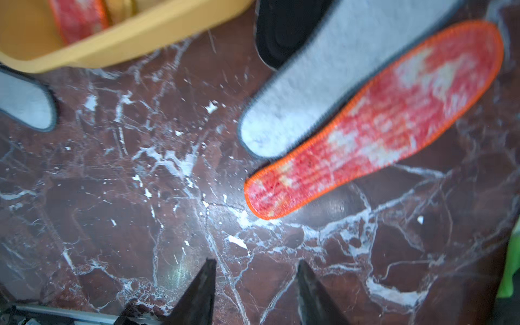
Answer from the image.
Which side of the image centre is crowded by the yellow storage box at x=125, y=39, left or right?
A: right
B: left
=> B
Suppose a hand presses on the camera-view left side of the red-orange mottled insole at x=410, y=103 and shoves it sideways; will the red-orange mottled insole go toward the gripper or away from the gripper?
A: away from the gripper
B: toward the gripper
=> A
